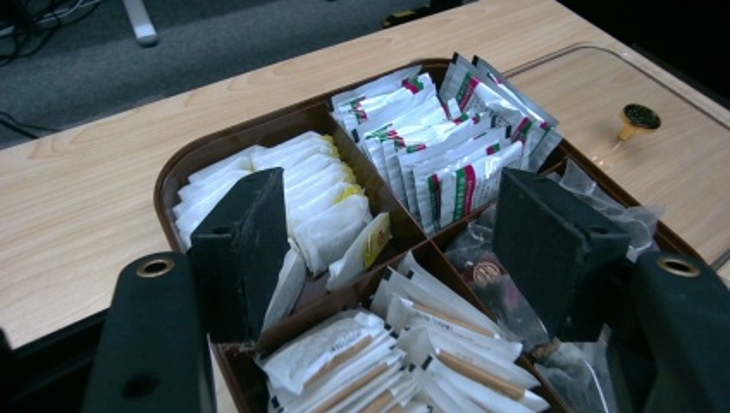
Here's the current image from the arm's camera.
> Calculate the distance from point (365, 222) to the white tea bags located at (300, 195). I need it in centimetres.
Best guess: 4.8 cm.
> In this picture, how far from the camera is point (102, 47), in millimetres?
Somewhere near 1413 mm.
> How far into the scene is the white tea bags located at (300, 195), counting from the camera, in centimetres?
The camera is 24.2 cm from the white tea bags located at (300, 195).
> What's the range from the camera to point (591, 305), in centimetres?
Close to 7.7 cm.
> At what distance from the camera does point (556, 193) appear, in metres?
Somewhere near 0.094 m.
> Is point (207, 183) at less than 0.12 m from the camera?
No
